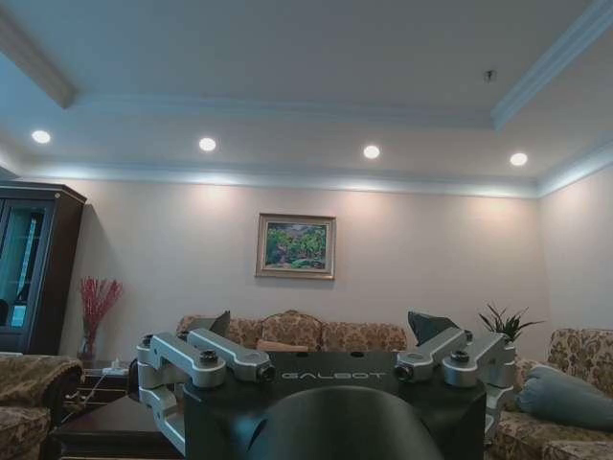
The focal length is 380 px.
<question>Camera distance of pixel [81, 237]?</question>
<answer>144.7 in</answer>
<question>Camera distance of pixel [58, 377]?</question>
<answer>79.9 in</answer>
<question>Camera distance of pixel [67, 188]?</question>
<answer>134.3 in</answer>
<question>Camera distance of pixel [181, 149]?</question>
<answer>141.8 in</answer>
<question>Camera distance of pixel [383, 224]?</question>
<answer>151.0 in</answer>
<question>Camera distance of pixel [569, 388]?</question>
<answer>74.7 in</answer>
